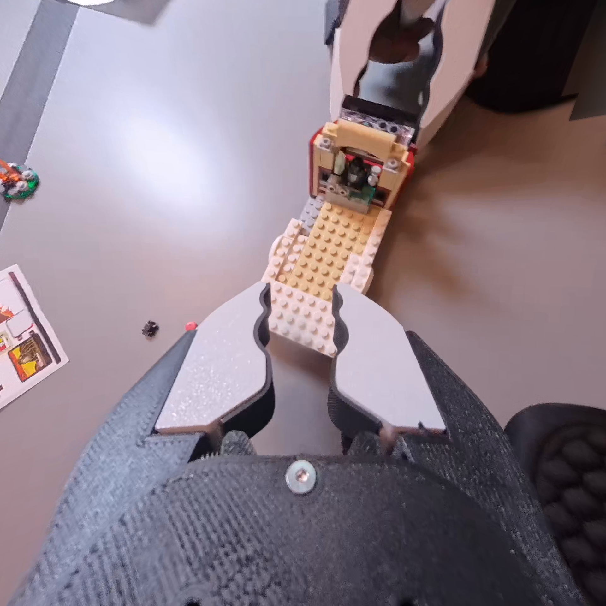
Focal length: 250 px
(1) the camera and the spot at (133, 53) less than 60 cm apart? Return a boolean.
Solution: true
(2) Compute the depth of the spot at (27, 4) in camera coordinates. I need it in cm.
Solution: 28.3
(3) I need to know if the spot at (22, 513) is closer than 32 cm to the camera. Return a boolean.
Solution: true
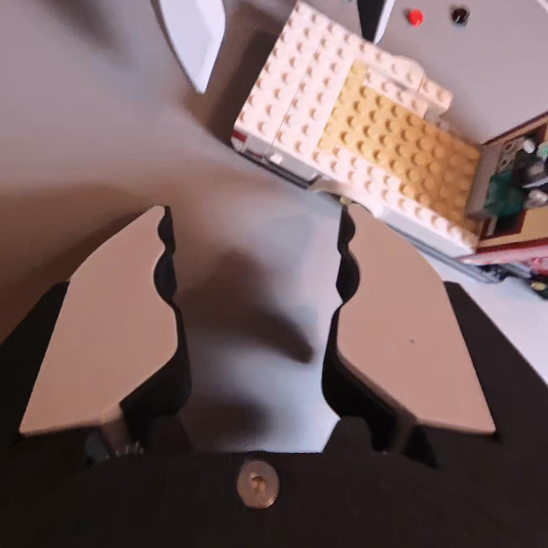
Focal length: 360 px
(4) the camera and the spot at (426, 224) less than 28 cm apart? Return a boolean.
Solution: true
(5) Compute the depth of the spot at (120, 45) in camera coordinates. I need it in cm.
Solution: 14.1
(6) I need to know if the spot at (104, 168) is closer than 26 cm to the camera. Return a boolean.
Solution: true
